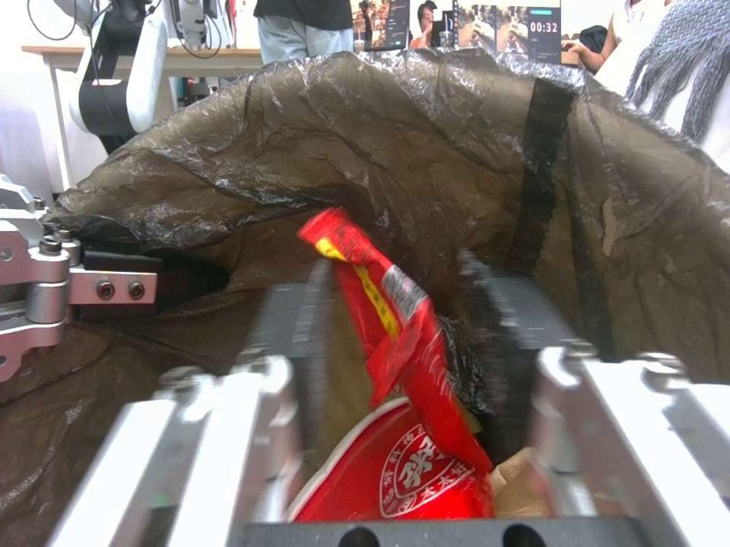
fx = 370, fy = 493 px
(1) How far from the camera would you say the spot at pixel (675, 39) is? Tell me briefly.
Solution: Depth: 40 centimeters.
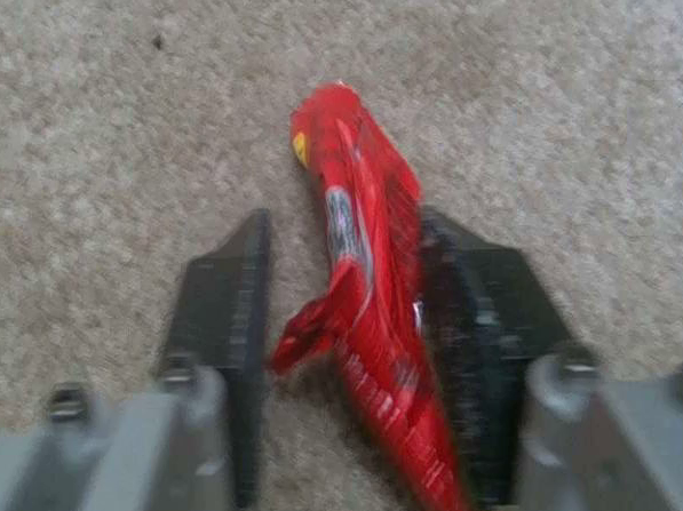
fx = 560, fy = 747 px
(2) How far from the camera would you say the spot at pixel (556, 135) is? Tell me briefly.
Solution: Depth: 15 centimeters.
